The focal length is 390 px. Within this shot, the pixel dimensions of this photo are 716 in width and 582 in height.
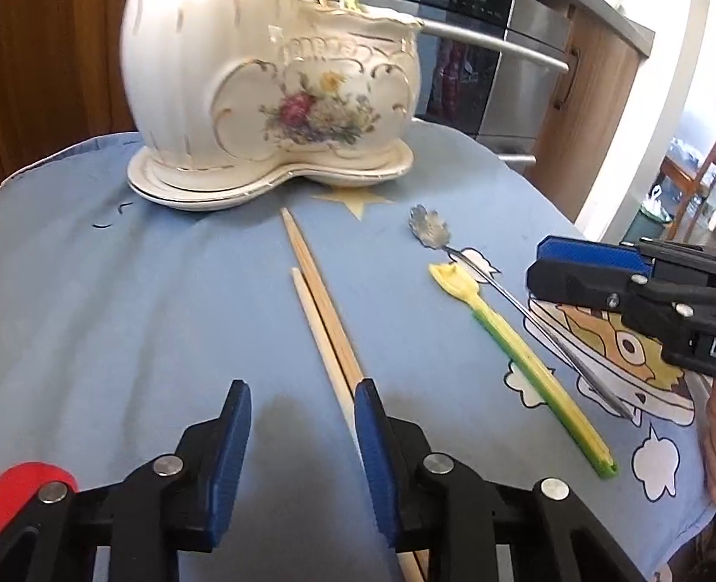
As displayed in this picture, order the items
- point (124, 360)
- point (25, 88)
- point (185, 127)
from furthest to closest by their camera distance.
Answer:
point (25, 88), point (185, 127), point (124, 360)

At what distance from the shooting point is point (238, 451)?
0.093 m

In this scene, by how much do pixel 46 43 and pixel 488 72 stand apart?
0.635 meters

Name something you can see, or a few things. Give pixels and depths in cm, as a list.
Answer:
- chopsticks (322, 314): 16.7 cm
- blue cloth (114, 295): 14.8 cm

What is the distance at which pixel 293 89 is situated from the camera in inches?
6.78

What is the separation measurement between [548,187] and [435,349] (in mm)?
929

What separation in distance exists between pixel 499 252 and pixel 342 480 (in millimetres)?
173

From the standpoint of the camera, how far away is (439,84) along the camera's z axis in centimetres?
54.1

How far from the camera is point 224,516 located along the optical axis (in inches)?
2.74

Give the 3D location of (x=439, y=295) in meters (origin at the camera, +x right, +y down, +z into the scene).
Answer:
(0.041, 0.002, 0.195)

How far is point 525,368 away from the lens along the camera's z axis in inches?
6.57

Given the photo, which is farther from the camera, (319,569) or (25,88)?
(25,88)

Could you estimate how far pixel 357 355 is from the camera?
0.158 m

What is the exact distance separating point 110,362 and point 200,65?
0.129m

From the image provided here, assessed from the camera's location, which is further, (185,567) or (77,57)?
(77,57)

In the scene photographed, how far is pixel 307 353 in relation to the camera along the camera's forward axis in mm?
153

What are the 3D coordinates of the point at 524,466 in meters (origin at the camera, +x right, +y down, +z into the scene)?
(0.069, 0.068, 0.134)

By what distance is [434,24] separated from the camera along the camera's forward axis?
1.345 ft
